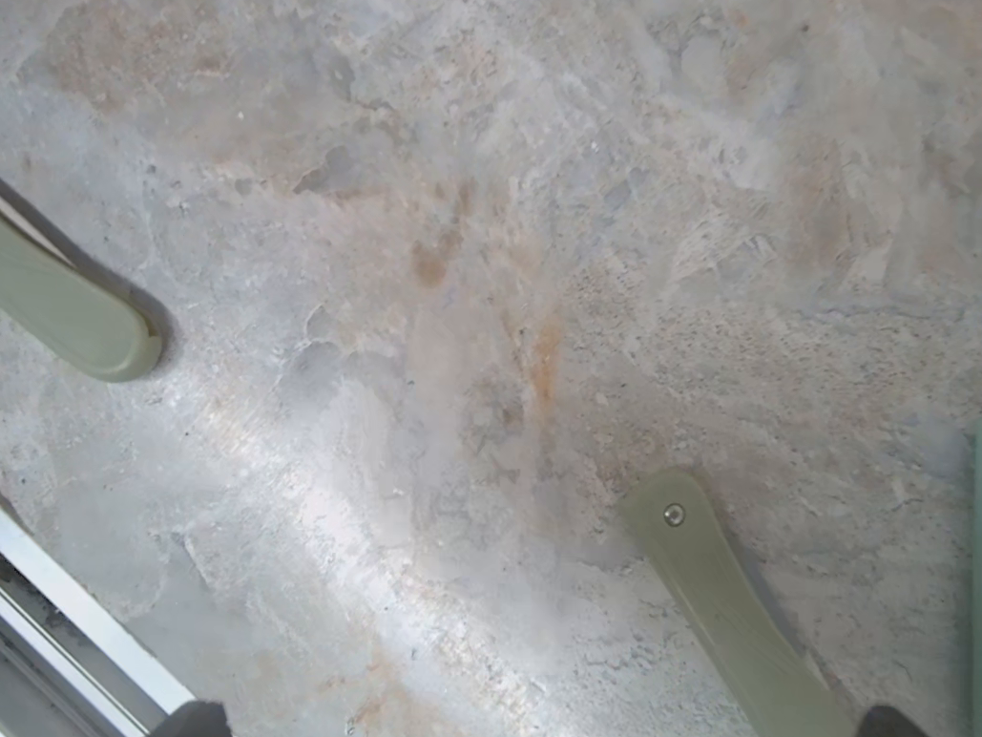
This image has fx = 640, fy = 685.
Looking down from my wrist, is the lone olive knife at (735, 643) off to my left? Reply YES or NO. NO
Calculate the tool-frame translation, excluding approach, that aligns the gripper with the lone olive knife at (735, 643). Shift 0.053 m to the right and 0.054 m down.
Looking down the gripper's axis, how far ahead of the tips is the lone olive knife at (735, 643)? Roughly 0.062 m ahead of the tips.
